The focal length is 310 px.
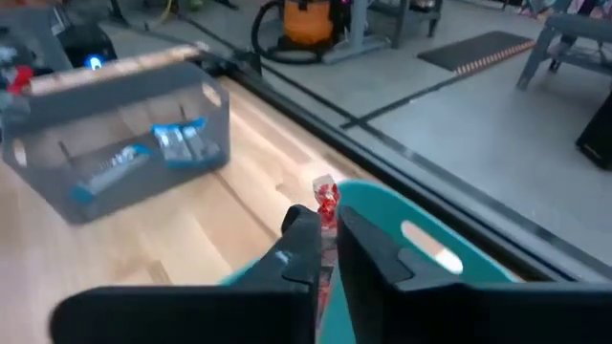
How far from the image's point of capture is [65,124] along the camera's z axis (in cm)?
36.0

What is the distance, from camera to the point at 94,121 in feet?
1.26

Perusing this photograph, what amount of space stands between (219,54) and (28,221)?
384 mm

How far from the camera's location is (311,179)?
0.35 meters

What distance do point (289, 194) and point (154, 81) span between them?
23.5 cm

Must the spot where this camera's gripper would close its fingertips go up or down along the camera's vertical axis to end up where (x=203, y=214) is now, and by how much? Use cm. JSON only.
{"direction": "down", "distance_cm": 2.7}

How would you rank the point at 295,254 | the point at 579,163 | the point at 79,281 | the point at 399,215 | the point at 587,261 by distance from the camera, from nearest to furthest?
the point at 295,254, the point at 399,215, the point at 79,281, the point at 587,261, the point at 579,163

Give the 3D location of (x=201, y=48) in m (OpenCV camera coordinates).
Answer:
(-0.217, -0.253, 0.652)

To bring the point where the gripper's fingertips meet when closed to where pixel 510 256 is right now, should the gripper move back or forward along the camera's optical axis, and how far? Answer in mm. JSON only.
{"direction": "forward", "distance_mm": 151}

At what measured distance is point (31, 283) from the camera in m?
0.25

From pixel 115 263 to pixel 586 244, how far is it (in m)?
1.72

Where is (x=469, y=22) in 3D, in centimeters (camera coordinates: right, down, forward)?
(193.3, -173.0, 365.2)

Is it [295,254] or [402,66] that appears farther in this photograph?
[402,66]

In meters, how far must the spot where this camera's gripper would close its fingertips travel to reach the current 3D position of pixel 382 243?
0.03

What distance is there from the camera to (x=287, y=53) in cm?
282.5

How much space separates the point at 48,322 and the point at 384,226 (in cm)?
25.8

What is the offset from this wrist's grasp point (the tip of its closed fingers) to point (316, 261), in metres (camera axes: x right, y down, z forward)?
(-0.008, 0.002, -0.041)

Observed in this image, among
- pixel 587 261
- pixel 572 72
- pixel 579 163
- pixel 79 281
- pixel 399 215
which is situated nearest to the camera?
pixel 399 215

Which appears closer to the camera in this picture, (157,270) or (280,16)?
(157,270)

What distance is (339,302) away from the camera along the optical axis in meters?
0.24

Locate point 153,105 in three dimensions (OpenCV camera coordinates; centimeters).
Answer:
(-20.3, -8.5, 41.7)

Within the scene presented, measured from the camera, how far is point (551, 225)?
1.37 metres

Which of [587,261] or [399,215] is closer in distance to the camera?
[399,215]

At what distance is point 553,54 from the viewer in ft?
7.47

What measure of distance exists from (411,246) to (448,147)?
5.765ft

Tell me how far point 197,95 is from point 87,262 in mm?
234

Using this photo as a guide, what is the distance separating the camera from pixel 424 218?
0.686ft
